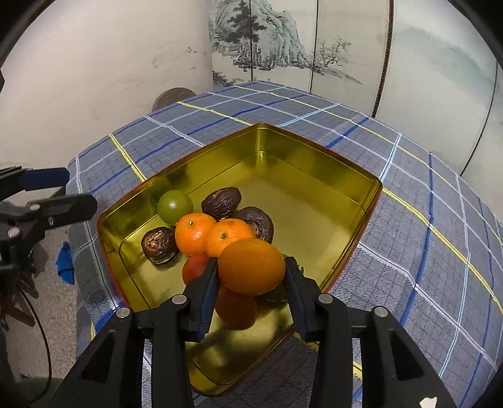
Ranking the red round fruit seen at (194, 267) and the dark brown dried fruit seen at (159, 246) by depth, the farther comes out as the dark brown dried fruit.
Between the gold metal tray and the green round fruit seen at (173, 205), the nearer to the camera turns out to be the green round fruit.
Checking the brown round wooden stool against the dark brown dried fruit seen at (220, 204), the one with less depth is the dark brown dried fruit.
